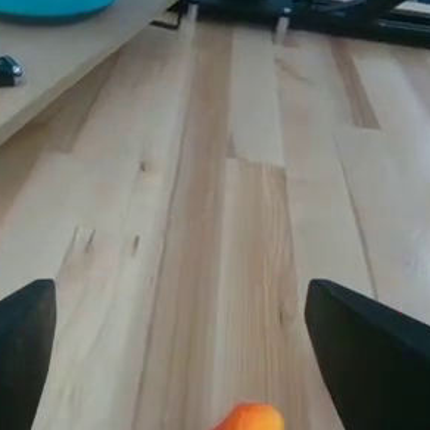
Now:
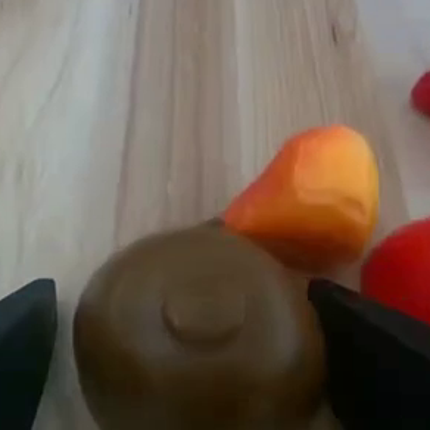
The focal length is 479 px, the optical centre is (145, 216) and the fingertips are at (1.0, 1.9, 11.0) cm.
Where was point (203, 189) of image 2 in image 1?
[186, 419]
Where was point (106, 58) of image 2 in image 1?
[133, 316]
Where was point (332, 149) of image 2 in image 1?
[257, 421]
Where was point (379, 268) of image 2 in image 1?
out of view
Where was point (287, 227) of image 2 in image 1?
out of view
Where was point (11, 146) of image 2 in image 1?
[69, 373]
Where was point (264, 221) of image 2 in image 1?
out of view
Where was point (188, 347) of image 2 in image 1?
out of view
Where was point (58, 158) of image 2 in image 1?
[98, 386]
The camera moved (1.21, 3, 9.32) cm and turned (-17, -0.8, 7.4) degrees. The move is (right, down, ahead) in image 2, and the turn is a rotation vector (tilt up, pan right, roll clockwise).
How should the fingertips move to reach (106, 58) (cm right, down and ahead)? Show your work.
Same point in image 1: (133, 316)
Lens distortion: small
Corrected for the turn = (133, 316) rotated by (17, 0.8, -7.4) degrees = (143, 173)
Disparity in y = 173 - 58 = 115 px
Pixels from centre = 173 - 216 = -43 px
Depth = (focal length · move down - pixels from centre · move ahead) / disparity = (479 · 3 - (-43) · 9.32) / 115 = (1437 - (-400.76)) / 115 = 1837.76 / 115 = 16.0 cm
Right of the camera = (x - centre x) · depth / focal length = (106 - 145) · 16.0 / 479 = -1.3 cm
Down from the camera = (y - centre y) · depth / focal length = (58 - 216) · 16.0 / 479 = -5.3 cm
From the fingertips = (right, down, depth) - fingertips = (-1.3, -5.3, 16.0) - (1.0, 1.9, 11.0) = (-2.3, -7.2, 5.0) cm
Would the fingertips close on that exact spot? no
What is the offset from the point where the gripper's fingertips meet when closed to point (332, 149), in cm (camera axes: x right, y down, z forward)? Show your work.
Same point in image 1: (257, 421)
Lens distortion: small
Corrected for the turn = (257, 421) rotated by (17, 0.8, -7.4) degrees = (271, 254)
Disparity in y = 254 - 149 = 105 px
Pixels from centre = 254 - 216 = 38 px
Depth = (focal length · move down - pixels from centre · move ahead) / disparity = (479 · 3 - 38 · 9.32) / 105 = (1437 - 354.16) / 105 = 1082.84 / 105 = 10.3 cm
Right of the camera = (x - centre x) · depth / focal length = (332 - 145) · 10.3 / 479 = 4.0 cm
Down from the camera = (y - centre y) · depth / focal length = (149 - 216) · 10.3 / 479 = -1.4 cm
From the fingertips = (right, down, depth) - fingertips = (4.0, -1.4, 10.3) - (1.0, 1.9, 11.0) = (3.0, -3.3, -0.7) cm
Would the fingertips close on that exact spot? no
